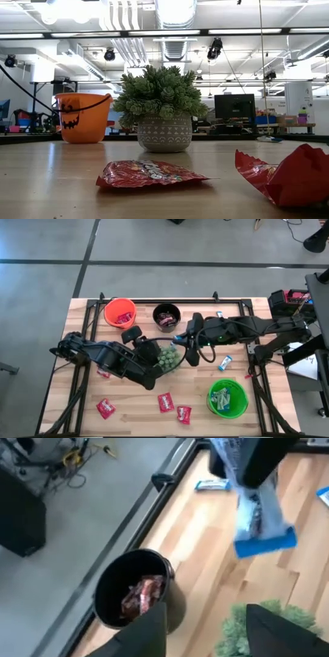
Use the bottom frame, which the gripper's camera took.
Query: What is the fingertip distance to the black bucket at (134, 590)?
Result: roughly 39.9 cm
